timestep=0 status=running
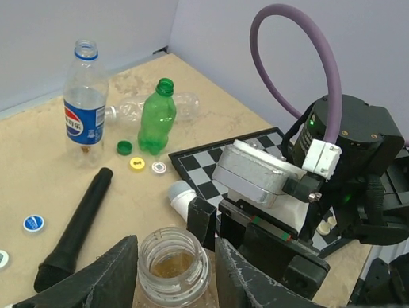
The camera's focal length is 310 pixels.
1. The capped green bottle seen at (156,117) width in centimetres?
around 6.0 cm
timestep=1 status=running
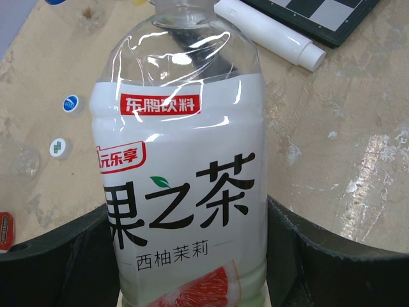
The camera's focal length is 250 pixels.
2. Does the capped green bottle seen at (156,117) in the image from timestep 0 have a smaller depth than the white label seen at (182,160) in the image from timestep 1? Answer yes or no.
no
